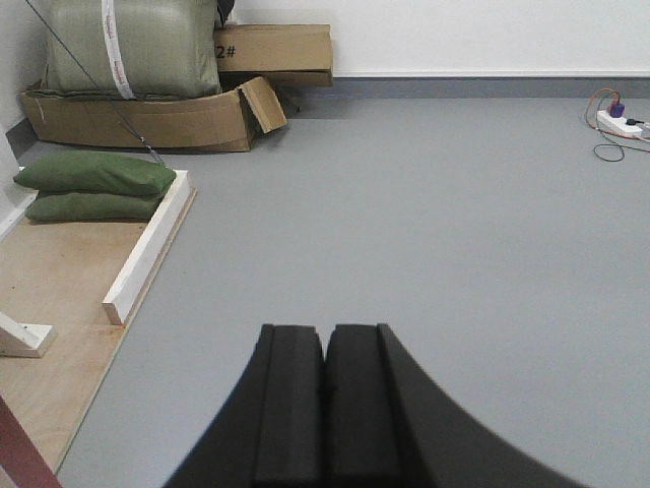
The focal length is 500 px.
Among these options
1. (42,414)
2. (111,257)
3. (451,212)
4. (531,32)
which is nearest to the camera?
(42,414)

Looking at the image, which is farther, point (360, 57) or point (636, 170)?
point (360, 57)

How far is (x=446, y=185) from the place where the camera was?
1877 millimetres

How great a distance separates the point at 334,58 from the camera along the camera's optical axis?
2.45 meters

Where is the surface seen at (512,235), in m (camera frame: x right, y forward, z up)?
(0.610, 1.632, -0.025)

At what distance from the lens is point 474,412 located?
1.11m

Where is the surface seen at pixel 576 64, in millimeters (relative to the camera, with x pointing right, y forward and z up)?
(1192, 2389, 771)

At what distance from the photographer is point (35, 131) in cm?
220.3

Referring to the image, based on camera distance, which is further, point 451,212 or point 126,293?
point 451,212

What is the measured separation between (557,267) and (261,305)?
87.9 centimetres

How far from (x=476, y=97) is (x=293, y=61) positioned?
3.154 feet

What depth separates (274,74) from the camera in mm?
2183

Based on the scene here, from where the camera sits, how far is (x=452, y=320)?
4.410 feet

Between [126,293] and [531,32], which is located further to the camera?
[531,32]

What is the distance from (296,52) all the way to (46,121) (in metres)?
1.07

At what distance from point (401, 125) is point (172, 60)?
1.02 metres

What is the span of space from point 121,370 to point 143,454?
24.5 centimetres

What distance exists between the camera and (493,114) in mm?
2357

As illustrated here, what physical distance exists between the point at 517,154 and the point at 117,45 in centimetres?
160.0

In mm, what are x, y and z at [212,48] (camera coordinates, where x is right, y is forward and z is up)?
(-441, 2006, 713)

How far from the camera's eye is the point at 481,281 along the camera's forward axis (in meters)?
1.46

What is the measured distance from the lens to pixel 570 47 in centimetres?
234.1

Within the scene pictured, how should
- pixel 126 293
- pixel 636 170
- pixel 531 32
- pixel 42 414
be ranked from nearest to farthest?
pixel 42 414 → pixel 126 293 → pixel 636 170 → pixel 531 32
